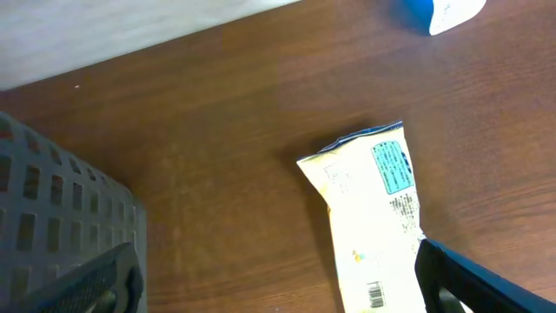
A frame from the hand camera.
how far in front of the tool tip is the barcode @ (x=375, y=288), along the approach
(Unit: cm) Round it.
14
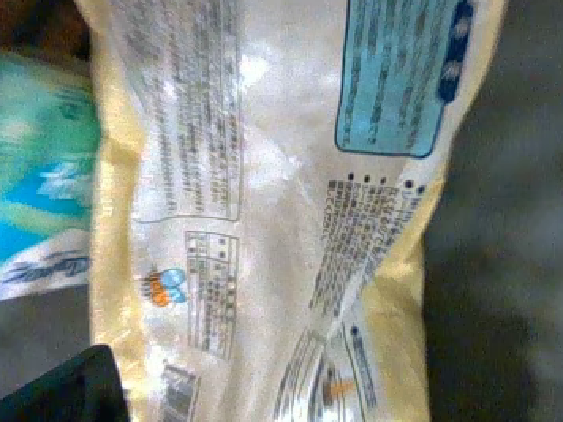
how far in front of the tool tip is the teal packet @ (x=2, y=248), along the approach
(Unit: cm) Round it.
5
